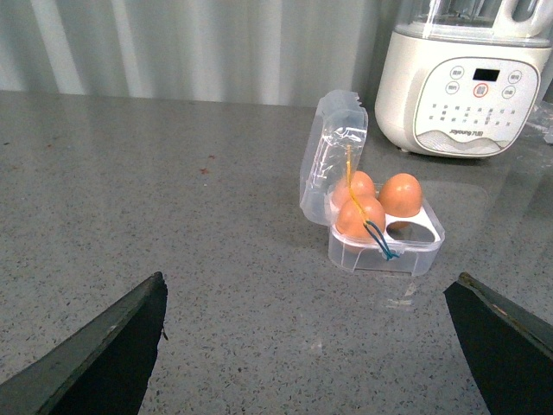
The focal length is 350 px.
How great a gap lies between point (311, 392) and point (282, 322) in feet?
0.183

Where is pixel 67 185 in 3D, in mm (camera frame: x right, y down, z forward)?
(-251, -33, 413)

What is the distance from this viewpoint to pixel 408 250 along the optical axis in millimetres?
287

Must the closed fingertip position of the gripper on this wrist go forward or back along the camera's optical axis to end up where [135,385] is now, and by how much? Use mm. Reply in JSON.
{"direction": "back", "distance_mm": 19}

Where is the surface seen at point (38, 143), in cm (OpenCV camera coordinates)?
(-36.1, -10.6, 51.9)

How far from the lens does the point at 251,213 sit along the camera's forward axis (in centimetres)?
37.8

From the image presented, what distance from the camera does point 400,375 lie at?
0.224m

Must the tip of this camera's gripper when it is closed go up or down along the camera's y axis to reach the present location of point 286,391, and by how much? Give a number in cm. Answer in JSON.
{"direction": "down", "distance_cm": 8.9}

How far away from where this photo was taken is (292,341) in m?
0.243

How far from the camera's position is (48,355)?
0.067 meters

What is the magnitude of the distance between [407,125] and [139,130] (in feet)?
1.418

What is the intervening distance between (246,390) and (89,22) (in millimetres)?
750

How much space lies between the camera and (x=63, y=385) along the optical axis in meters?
0.060

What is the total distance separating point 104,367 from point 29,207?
1.250ft

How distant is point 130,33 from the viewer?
2.228 feet

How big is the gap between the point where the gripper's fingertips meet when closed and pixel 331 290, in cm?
19.2

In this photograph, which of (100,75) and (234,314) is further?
(100,75)

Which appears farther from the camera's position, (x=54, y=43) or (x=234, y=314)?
(x=54, y=43)

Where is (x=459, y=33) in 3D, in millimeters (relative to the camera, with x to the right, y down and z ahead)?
(245, -240, 457)

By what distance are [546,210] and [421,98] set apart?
0.210 metres

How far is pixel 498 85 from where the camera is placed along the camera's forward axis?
44.7 centimetres

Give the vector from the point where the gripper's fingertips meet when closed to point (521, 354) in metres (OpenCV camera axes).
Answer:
(0.045, 0.010, -0.027)

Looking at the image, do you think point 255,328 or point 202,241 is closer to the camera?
point 255,328

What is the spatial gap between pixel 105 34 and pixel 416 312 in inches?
29.44

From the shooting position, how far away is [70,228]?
34.0 cm

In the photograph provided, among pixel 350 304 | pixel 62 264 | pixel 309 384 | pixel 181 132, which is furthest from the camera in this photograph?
pixel 181 132

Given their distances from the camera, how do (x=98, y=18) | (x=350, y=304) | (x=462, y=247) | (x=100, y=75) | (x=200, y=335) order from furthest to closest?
(x=100, y=75)
(x=98, y=18)
(x=462, y=247)
(x=350, y=304)
(x=200, y=335)
